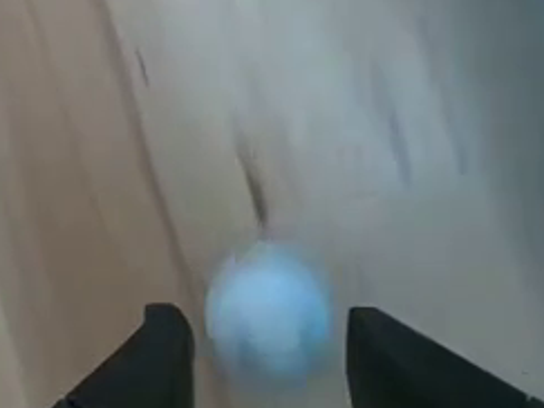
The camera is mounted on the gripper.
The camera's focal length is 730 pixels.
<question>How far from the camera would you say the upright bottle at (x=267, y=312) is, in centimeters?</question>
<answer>12.4 cm.</answer>
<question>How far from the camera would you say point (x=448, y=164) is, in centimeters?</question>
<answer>13.1 cm.</answer>
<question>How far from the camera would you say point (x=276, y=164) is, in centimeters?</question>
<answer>12.9 cm.</answer>
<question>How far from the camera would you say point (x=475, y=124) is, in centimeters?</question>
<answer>13.1 cm.</answer>
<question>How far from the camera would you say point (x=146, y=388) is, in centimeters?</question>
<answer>7.7 cm.</answer>
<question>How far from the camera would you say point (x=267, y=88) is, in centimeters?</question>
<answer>12.9 cm.</answer>
